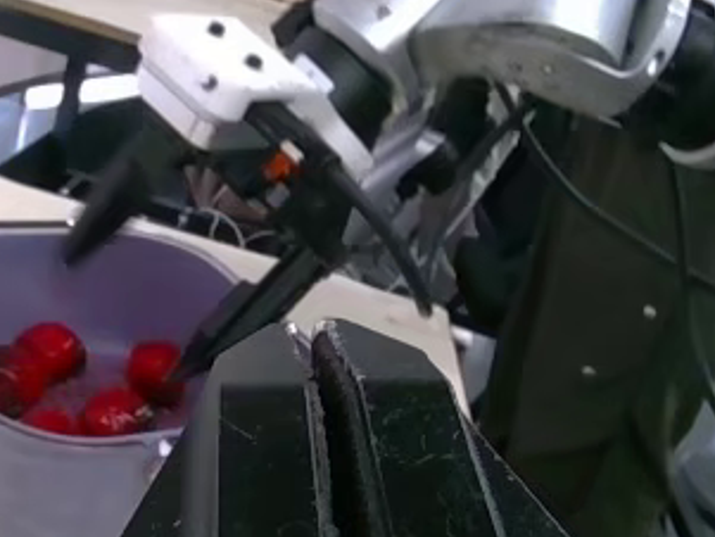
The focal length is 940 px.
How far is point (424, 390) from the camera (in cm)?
7.4
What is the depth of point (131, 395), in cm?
38.1
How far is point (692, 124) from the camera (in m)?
0.347
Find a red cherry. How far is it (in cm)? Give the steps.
Pixel: (153, 359)
Edge pixels: (154, 343), (154, 402)
Span in the image = 402 - 343 = 59 px
Real span ≈ 2.5 cm
Depth = focal length · real span / span in the image = 940 · 2.5 / 59 = 39.8 cm
